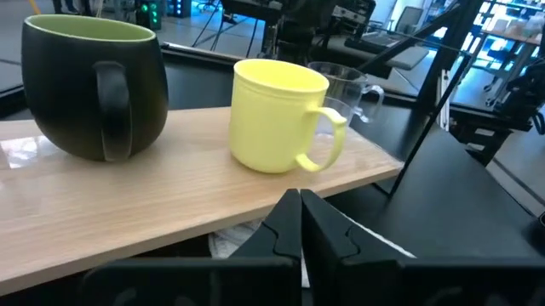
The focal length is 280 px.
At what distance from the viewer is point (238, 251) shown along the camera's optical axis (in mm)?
62

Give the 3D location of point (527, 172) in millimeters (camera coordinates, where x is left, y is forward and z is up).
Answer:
(-2345, 2530, -156)

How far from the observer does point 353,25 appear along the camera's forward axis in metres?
0.45

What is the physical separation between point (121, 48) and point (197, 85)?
0.38 meters

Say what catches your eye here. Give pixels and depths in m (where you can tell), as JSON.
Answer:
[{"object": "clear cup", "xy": [342, 83]}, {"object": "yellow mug", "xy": [277, 115], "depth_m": 0.239}, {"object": "green mug", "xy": [94, 85], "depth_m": 0.194}]

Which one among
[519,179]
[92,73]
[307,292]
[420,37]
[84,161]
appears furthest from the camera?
[519,179]

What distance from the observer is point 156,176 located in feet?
0.80

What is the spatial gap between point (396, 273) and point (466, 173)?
0.49 meters

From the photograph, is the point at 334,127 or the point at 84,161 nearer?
the point at 334,127

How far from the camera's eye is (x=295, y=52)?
2.241 ft

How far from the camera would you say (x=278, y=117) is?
240 mm

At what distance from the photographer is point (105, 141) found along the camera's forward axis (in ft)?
0.63

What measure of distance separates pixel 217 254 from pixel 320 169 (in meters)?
0.12

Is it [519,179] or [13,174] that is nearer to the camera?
[13,174]

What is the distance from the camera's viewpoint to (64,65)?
0.19 m

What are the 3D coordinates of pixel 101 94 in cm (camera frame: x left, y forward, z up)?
(11.4, 18.0, 4.1)

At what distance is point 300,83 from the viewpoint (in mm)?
288

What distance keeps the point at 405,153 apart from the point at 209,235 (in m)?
0.36
